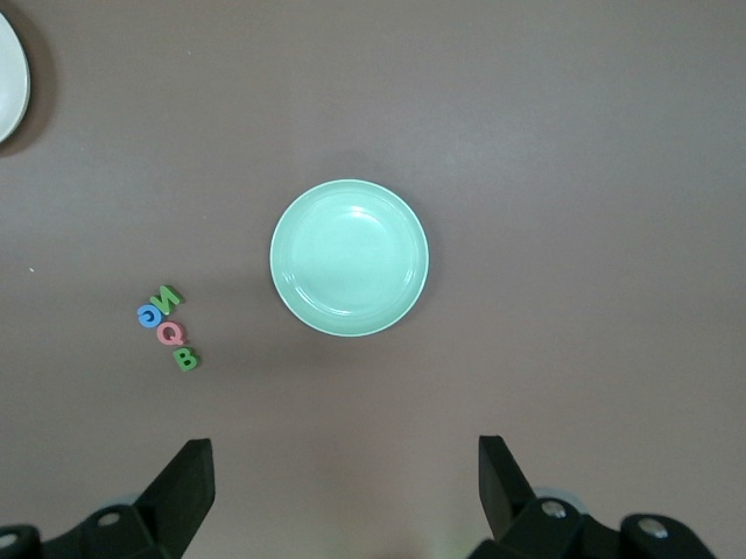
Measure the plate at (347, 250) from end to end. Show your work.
Real size ≈ 19.8 cm
Opposite edges: (271, 257), (428, 257)
Size in the image = 428 - 271 = 157 px
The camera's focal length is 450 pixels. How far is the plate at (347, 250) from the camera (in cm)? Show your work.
Depth = focal length · real size / size in the image = 450 · 19.8 / 157 = 56.8 cm
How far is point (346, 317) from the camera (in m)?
0.594
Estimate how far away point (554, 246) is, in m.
0.584
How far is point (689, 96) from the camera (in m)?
0.552
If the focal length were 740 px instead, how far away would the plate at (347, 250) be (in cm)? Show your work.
Depth = focal length · real size / size in the image = 740 · 19.8 / 157 = 93.3 cm
